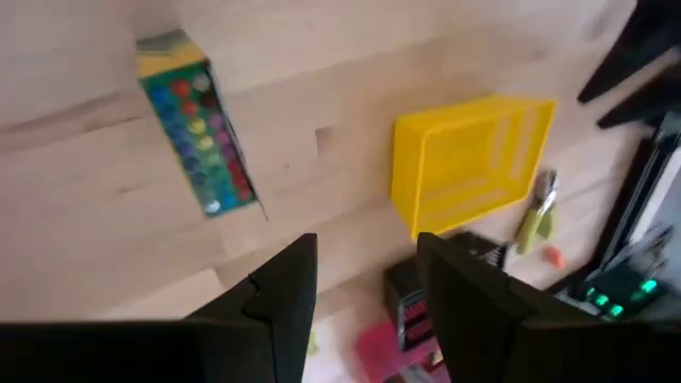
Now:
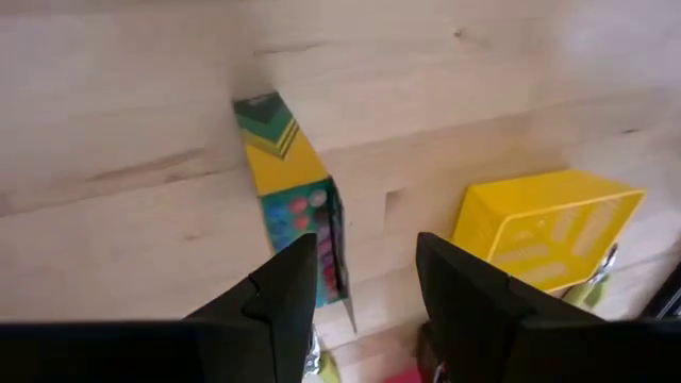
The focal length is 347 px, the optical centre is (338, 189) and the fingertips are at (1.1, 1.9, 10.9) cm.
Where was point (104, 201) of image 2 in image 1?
[23, 156]
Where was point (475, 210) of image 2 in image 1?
[404, 139]
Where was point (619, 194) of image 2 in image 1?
[531, 105]
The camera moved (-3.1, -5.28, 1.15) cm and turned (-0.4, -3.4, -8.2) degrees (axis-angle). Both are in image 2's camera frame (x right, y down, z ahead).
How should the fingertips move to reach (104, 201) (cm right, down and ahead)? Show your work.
Same point in image 1: (23, 156)
Lens distortion: small
With the camera's turn undone = (23, 156) rotated by (0.4, 3.4, 8.2) degrees = (66, 114)
Parallax in y = 114 - 201 = -87 px
Pixels from centre = 114 - 189 = -75 px
Depth = (focal length * move down - pixels from centre * move ahead) / parallax = (347 * (-5.28) - (-75) * 1.15) / (-87) = (-1832.16 - (-86.25)) / (-87) = -1745.91 / (-87) = 20.1 cm
Right of the camera: about -13.8 cm
Down from the camera: about 0.7 cm
From the fingertips = (right, down, depth) - fingertips = (-13.8, 0.7, 20.1) - (1.1, 1.9, 10.9) = (-14.9, -1.2, 9.2) cm
Between the fingers? no
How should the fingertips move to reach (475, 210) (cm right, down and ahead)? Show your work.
Same point in image 1: (404, 139)
Lens distortion: small
With the camera's turn undone = (404, 139) rotated by (0.4, 3.4, 8.2) degrees = (432, 147)
Parallax in y = 147 - 210 = -63 px
Pixels from centre = 147 - 189 = -42 px
Depth = (focal length * move down - pixels from centre * move ahead) / parallax = (347 * (-5.28) - (-42) * 1.15) / (-63) = (-1832.16 - (-48.3)) / (-63) = -1783.86 / (-63) = 28.3 cm
Right of the camera = (x - centre x) * depth / focal length = (475 - 338) * 28.3 / 347 = 11.2 cm
Down from the camera = (y - centre y) * depth / focal length = (210 - 189) * 28.3 / 347 = 1.7 cm
From the fingertips = (right, down, depth) - fingertips = (11.2, 1.7, 28.3) - (1.1, 1.9, 10.9) = (10.1, -0.2, 17.4) cm
Between the fingers? no
